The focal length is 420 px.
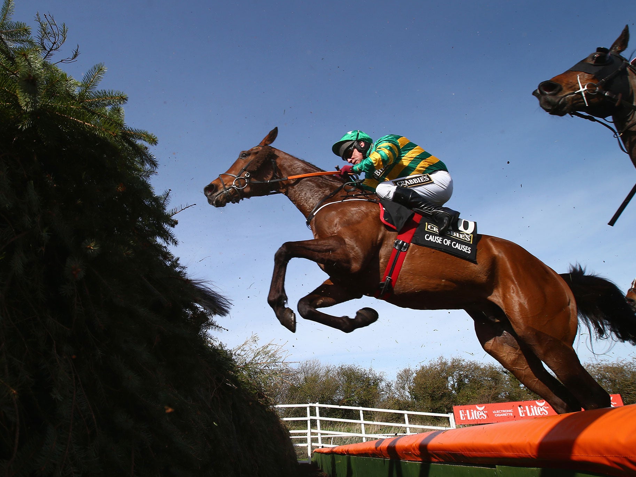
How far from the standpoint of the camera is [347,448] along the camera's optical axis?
20.8 ft

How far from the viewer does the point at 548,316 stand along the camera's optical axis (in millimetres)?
3631

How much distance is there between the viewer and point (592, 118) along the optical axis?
329 centimetres

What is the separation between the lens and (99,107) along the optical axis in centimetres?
236

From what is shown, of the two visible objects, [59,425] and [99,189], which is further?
[99,189]

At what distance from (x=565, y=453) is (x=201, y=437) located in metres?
2.00

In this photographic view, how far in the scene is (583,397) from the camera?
3.53 metres

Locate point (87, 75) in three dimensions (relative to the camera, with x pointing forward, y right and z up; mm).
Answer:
(2418, -1327, 938)

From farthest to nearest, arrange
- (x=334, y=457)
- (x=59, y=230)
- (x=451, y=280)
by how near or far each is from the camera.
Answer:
(x=334, y=457), (x=451, y=280), (x=59, y=230)

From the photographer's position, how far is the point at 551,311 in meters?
3.67

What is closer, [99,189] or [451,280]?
[99,189]

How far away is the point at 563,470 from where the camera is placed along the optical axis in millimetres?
1704

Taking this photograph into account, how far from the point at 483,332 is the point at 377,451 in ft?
5.66

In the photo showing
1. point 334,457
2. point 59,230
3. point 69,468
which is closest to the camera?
point 69,468

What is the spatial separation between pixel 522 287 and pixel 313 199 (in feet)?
6.91

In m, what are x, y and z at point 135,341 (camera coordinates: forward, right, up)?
(2.22, -0.95, -0.54)

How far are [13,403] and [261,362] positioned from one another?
7505 millimetres

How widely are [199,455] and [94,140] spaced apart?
1836mm

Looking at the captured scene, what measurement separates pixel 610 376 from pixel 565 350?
596cm

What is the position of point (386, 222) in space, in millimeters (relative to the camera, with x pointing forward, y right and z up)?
(3801, 613, 142)

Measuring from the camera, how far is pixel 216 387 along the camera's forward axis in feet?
12.2

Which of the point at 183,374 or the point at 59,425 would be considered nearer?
the point at 59,425

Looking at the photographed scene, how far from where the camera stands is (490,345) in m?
4.20
